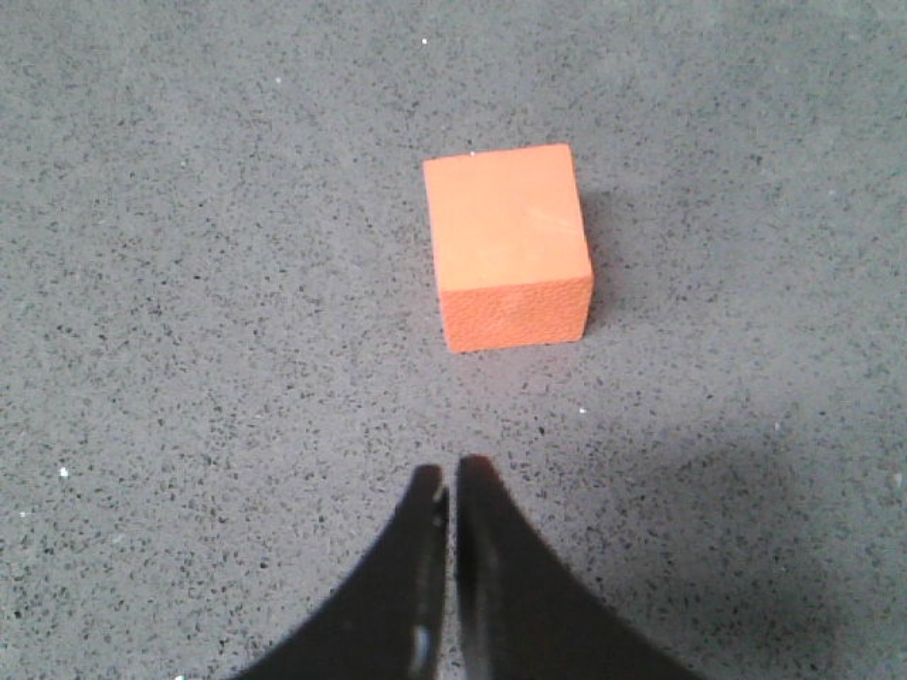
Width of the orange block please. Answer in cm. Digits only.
5.7

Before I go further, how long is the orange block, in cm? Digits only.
8.2

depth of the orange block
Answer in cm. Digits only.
26.4

